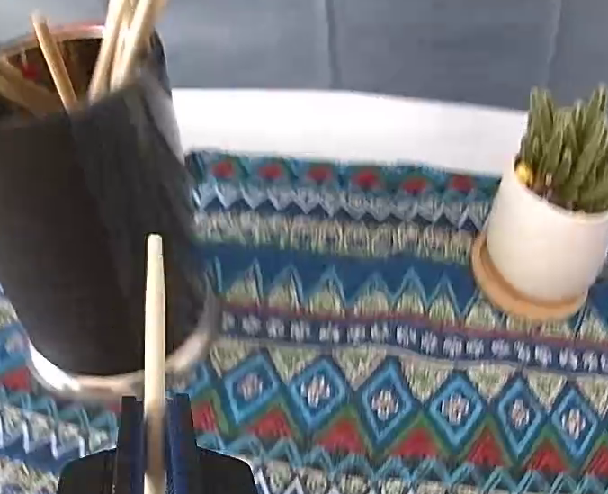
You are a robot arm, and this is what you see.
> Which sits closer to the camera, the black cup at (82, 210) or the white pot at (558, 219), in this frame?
the black cup
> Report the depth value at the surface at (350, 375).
~11.1in
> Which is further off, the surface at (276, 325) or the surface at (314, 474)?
the surface at (276, 325)
